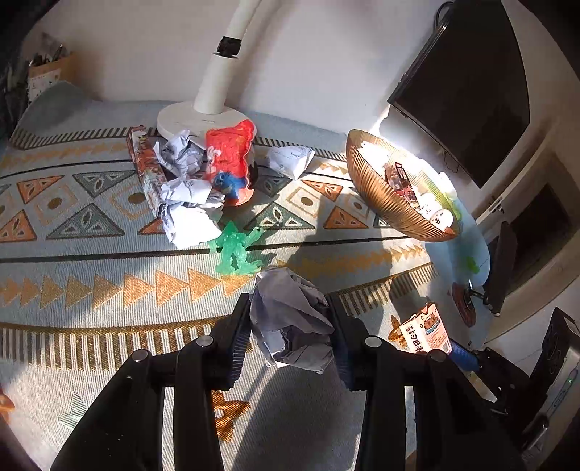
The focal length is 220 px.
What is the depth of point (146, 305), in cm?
12.8
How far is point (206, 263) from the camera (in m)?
0.170
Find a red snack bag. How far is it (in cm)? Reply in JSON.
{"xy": [230, 163], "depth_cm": 18.6}
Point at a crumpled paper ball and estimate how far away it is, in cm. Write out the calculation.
Location: (292, 319)
Opposite edges: (250, 319), (330, 321)
Apparent span = √((330 − 250)² + (321 − 319)²) = 80 px
True span ≈ 3.7 cm
Distance from the camera = focal length × true span ÷ apparent span = 220 × 3.7 ÷ 80 = 10.2 cm
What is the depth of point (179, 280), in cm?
15.1
